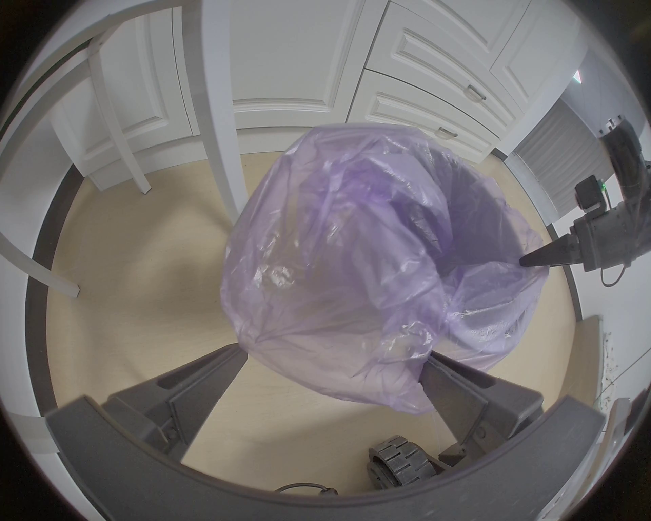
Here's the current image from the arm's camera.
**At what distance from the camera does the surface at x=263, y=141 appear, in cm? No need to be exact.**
41

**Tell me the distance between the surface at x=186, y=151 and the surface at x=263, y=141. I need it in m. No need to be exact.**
0.21

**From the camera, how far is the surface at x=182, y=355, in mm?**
224

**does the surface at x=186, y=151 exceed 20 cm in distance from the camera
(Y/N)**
Y

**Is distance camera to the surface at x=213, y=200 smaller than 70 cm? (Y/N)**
Y

